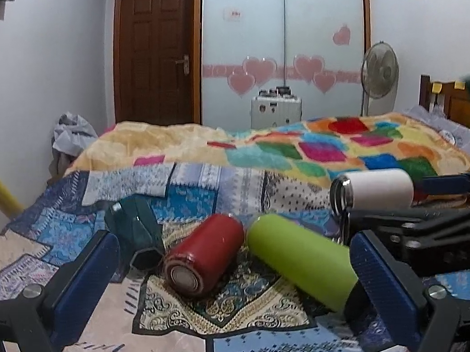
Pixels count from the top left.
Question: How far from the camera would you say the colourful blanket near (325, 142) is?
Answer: About 100.5 cm.

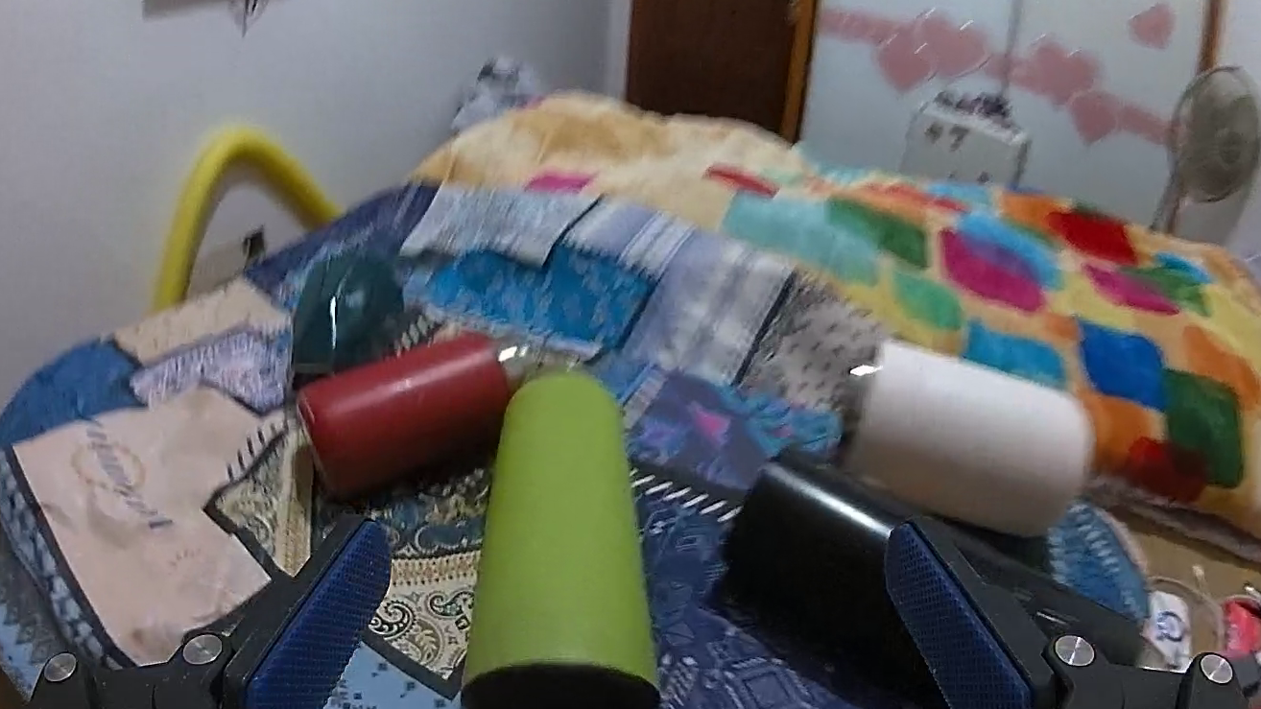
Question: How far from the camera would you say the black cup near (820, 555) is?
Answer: About 21.1 cm.

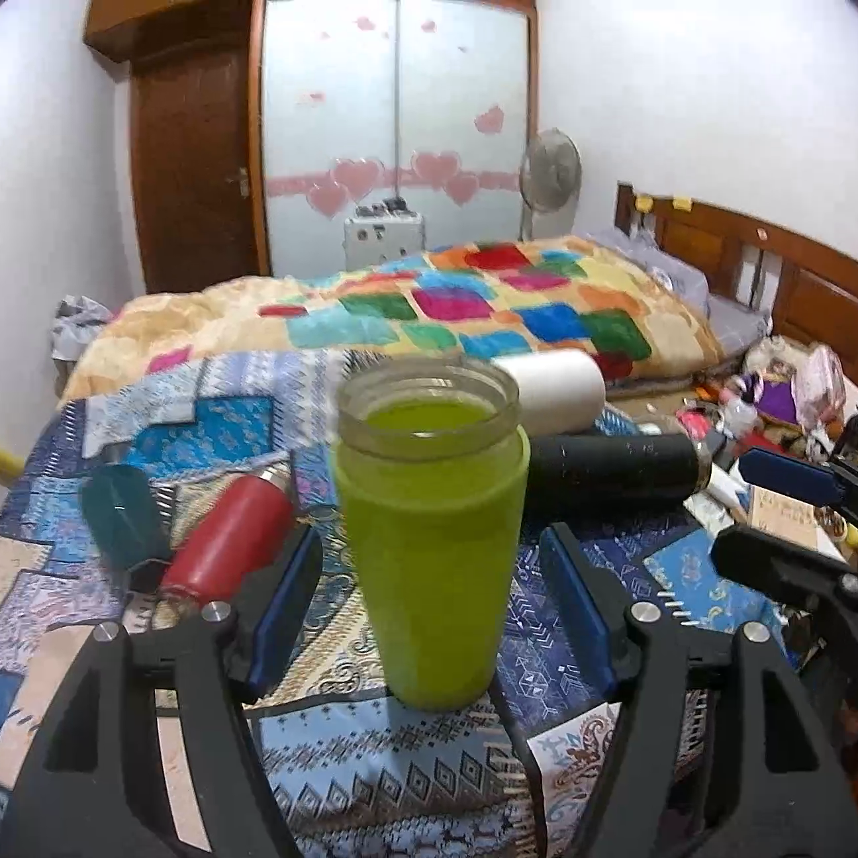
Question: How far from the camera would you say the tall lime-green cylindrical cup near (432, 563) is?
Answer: About 11.4 cm.

